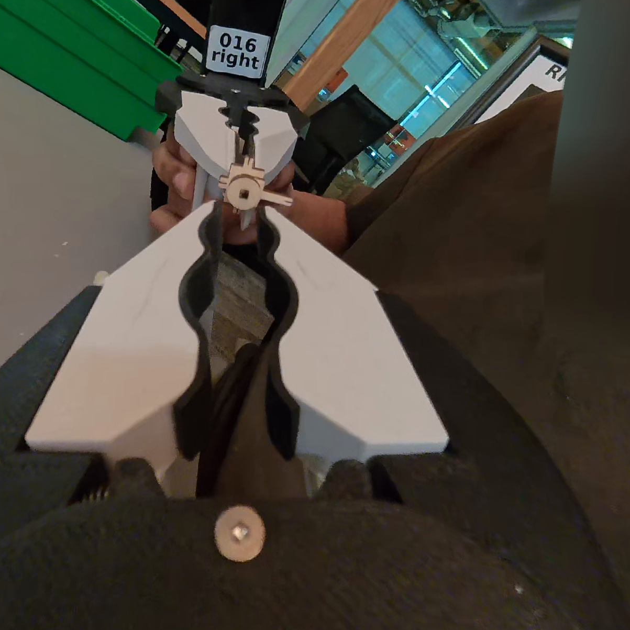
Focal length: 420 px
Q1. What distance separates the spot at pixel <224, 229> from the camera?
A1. Estimated at 28.3 cm.

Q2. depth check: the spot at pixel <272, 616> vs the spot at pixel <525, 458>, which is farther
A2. My answer is the spot at pixel <525, 458>.

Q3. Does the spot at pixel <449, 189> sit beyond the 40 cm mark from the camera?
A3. Nope.

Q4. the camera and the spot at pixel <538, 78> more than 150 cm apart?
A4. Nope.

